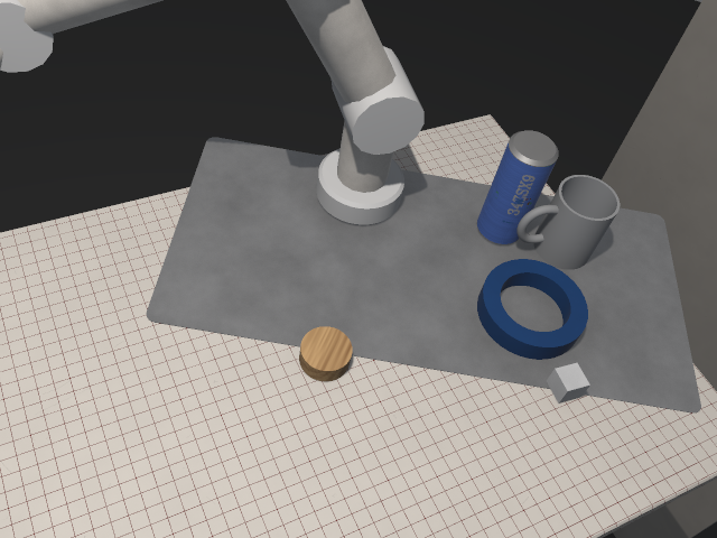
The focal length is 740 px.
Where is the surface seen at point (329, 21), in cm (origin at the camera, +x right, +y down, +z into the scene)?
(-2.5, -21.2, 63.3)

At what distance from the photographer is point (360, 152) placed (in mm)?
782

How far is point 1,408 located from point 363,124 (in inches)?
16.75

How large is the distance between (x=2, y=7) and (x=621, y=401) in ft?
2.277

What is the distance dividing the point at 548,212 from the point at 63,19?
1.692 feet

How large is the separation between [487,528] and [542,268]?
0.959 ft

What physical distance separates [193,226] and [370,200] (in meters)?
0.198

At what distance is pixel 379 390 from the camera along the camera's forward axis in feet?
2.358

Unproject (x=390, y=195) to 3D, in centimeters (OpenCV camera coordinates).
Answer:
(3.6, -8.3, 83.0)

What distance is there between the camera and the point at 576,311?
780 millimetres

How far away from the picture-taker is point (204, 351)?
71.9 cm

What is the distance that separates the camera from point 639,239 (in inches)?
35.05

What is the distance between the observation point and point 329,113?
2.277 meters

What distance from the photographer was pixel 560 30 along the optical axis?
272.4cm

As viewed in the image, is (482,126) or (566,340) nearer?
(566,340)

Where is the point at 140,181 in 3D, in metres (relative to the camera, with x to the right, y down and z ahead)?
(-0.595, -0.240, 2.006)

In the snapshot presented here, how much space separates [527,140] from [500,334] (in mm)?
202

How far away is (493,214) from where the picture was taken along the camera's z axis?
822 mm

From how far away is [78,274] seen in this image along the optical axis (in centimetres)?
75.3
